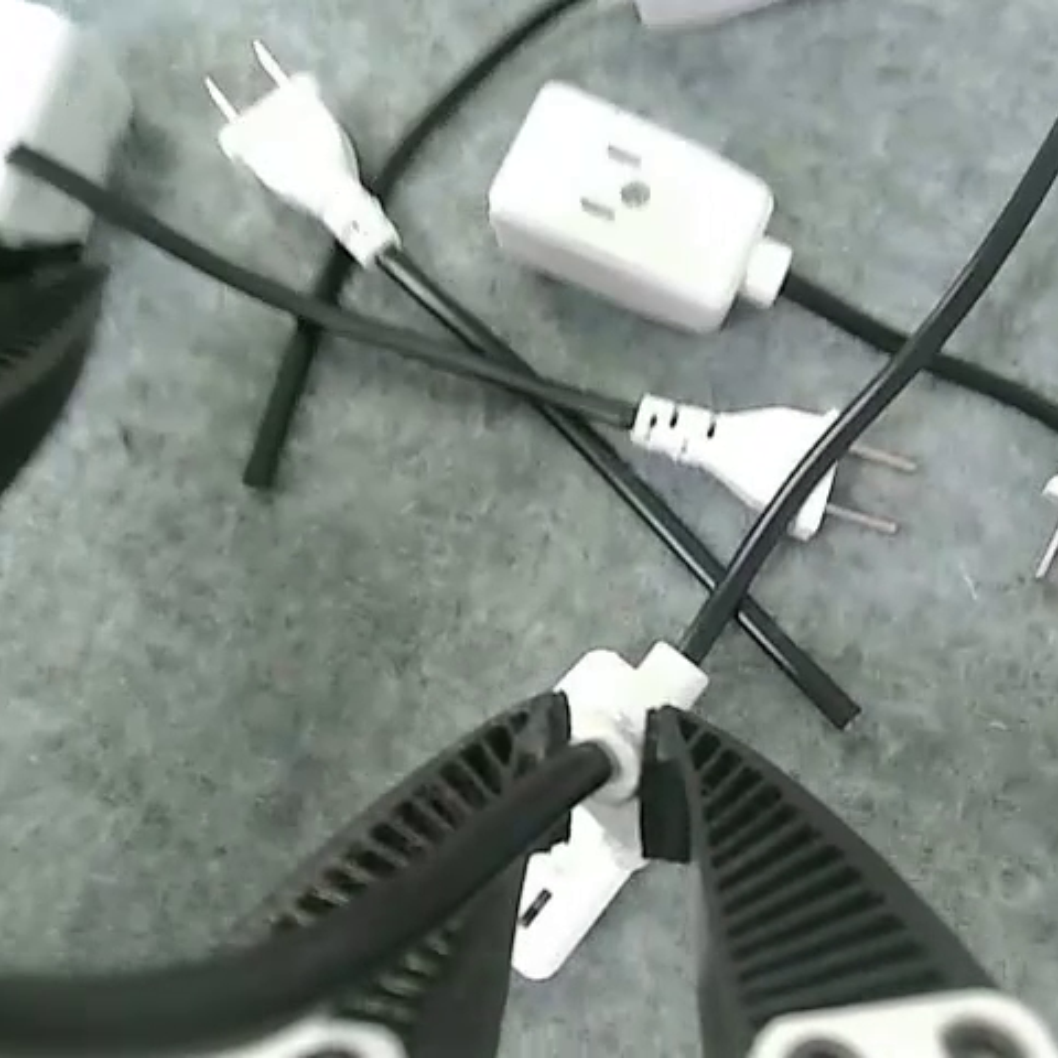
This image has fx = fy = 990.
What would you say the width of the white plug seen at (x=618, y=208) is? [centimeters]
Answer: About 3.1 centimetres, judging by the image.
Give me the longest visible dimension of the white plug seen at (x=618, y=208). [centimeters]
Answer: Approximately 5.4 centimetres.
